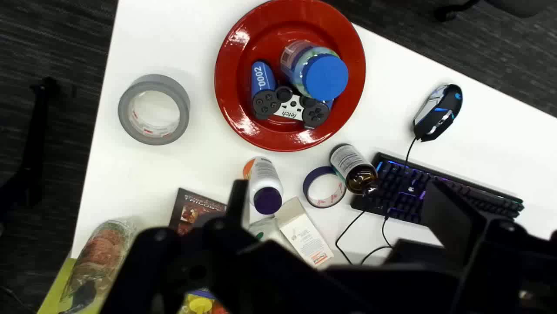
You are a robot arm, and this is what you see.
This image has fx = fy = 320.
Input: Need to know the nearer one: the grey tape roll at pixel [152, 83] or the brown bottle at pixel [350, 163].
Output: The grey tape roll, I think.
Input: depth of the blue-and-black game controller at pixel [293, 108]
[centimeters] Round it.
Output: It's about 52 cm away.
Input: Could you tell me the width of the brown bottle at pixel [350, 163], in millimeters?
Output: 52 mm
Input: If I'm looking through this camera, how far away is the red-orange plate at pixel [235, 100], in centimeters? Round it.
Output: It's 53 cm away.
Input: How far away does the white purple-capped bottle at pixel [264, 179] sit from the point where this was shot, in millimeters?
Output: It's 533 mm away.
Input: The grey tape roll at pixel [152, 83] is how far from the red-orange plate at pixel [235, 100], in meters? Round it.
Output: Looks like 0.13 m.
